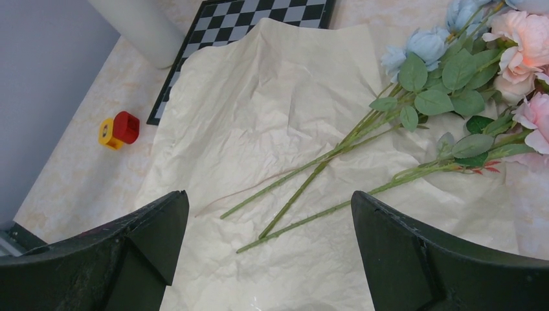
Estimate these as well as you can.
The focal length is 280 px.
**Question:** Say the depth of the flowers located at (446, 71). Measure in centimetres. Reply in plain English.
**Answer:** 31.2 cm.

